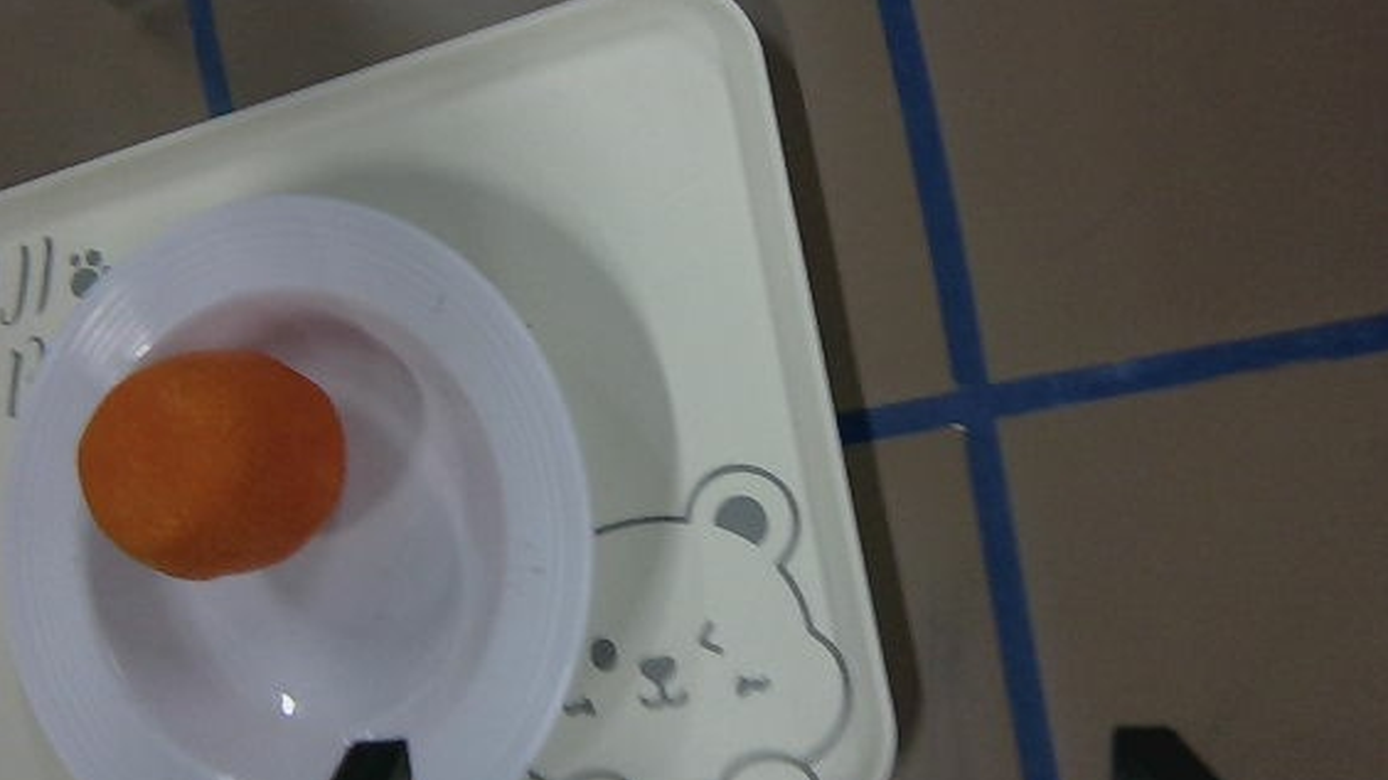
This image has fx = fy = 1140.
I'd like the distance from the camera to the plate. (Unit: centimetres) 36.1 centimetres
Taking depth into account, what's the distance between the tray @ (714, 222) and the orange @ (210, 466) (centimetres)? 16.6 centimetres
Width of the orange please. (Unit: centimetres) 8.0 centimetres
